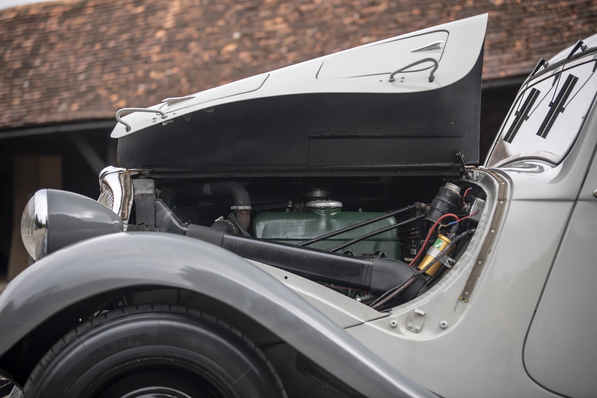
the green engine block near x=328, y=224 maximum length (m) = 0.4
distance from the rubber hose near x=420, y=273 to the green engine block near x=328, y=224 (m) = 0.3
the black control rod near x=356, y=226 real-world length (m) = 0.4
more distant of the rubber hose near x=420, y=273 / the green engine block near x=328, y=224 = green engine block
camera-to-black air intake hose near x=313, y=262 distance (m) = 1.3
